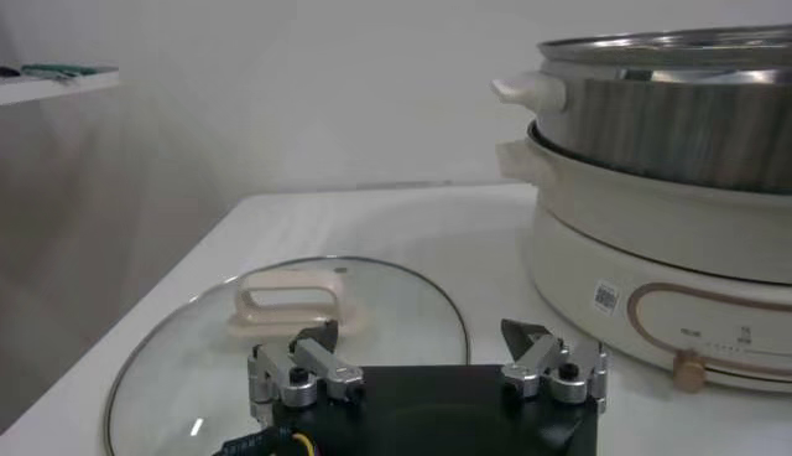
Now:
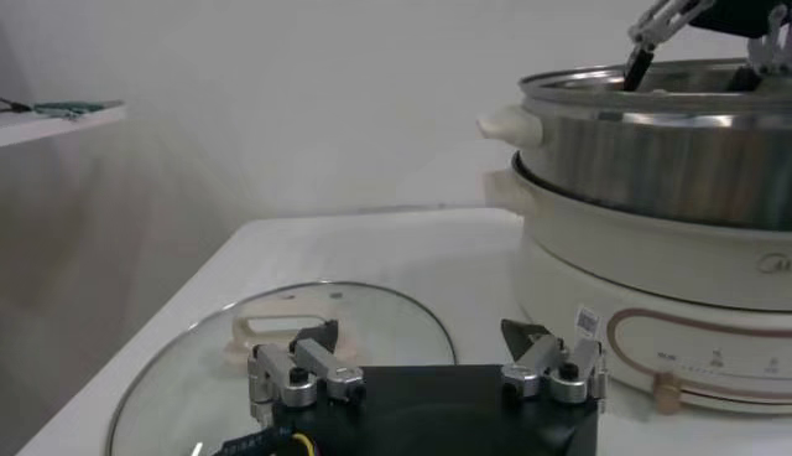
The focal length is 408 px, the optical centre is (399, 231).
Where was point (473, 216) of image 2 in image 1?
[480, 192]
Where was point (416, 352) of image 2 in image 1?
[424, 327]
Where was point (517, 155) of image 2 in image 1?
[534, 125]
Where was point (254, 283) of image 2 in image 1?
[255, 257]
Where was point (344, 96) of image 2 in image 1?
[348, 65]
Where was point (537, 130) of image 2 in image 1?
[560, 93]
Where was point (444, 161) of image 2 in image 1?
[451, 136]
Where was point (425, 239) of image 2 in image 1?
[431, 215]
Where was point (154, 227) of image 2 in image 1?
[152, 201]
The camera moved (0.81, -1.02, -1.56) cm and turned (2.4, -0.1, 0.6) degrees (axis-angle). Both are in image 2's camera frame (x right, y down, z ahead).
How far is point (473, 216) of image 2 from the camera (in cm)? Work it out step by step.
Same point in image 1: (480, 192)
Lens distortion: small
Corrected for the turn = (480, 192) rotated by (-2.4, 0.1, -0.6) degrees = (480, 208)
Parallax in y = 208 − 216 = -8 px, too small to triangulate
Depth by eye ≈ 64.9 cm
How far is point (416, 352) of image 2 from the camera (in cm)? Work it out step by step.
Same point in image 1: (424, 327)
Lens distortion: small
Corrected for the turn = (424, 327) rotated by (-2.4, 0.1, -0.6) degrees = (426, 345)
Parallax in x = 426 − 416 = 10 px
Pixels from centre = 426 − 399 = 27 px
Depth = (focal length × move right − pixels from centre × move ahead) / parallax = (408 × 0.81 − 27 × (-1.56)) / 10 = (330.48 − (-42.12)) / 10 = 372.6 / 10 = 37.3 cm
